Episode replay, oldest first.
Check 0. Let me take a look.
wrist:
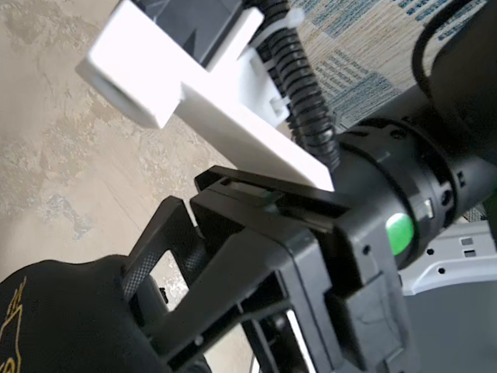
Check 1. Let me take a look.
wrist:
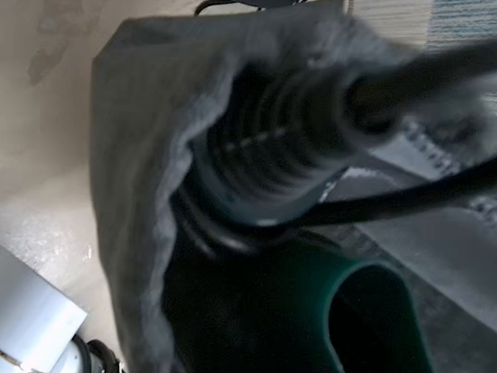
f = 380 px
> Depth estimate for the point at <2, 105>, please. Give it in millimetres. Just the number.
198
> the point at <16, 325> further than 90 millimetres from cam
yes
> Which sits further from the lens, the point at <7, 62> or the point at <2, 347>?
point at <7, 62>
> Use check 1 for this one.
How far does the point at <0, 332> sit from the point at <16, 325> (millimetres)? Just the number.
8
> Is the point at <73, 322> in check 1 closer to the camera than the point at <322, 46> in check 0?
yes
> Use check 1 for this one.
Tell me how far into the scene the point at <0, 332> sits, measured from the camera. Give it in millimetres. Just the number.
163
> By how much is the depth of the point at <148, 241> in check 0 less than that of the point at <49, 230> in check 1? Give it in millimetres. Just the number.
84
